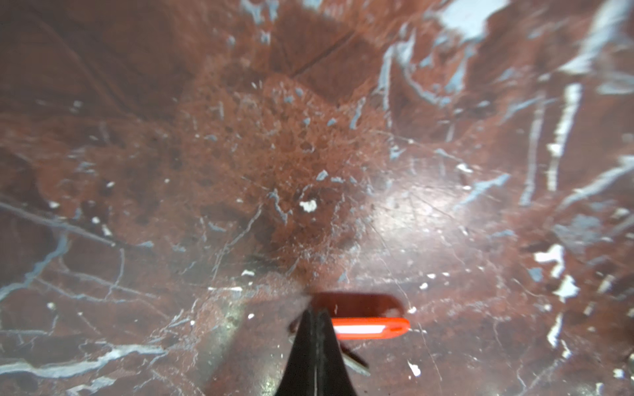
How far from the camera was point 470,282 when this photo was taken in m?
0.103

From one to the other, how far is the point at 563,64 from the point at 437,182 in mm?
49

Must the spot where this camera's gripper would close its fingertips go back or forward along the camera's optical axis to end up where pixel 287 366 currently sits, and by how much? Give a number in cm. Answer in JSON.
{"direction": "back", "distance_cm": 2.8}

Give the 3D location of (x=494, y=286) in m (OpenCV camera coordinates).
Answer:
(0.084, 0.039, 0.104)

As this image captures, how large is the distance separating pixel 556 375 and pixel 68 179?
0.260 meters

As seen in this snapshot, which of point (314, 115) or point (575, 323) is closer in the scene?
point (314, 115)

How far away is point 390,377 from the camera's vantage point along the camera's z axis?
0.427 ft

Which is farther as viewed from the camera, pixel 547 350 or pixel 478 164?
pixel 547 350

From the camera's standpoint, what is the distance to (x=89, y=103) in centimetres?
7.5

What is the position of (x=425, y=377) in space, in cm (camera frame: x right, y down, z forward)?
(6.4, 9.9, 13.0)

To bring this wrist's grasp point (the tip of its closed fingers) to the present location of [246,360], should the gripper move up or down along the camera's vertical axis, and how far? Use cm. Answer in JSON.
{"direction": "down", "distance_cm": 3.5}

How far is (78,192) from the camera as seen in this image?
0.087 metres

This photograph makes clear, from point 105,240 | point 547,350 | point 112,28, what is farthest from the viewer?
point 547,350

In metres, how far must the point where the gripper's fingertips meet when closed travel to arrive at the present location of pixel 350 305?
0.023

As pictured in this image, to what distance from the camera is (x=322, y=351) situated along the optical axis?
0.229 feet

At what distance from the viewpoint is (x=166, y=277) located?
4.04 inches

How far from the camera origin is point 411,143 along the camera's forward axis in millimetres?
79

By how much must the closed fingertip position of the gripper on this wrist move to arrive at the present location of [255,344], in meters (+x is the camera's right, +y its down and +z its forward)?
(-0.032, 0.023, 0.026)

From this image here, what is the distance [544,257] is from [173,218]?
16.0cm

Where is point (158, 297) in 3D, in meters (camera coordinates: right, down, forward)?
(-0.076, 0.045, 0.107)

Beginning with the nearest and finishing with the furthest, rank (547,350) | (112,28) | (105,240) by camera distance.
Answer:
(112,28)
(105,240)
(547,350)

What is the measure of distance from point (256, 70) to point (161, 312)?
115mm

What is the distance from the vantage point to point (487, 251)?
9.7cm

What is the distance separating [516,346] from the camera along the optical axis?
0.120 m

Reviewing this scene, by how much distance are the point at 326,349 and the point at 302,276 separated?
35 millimetres

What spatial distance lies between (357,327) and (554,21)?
0.125 meters

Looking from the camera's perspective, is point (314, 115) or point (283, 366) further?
point (283, 366)
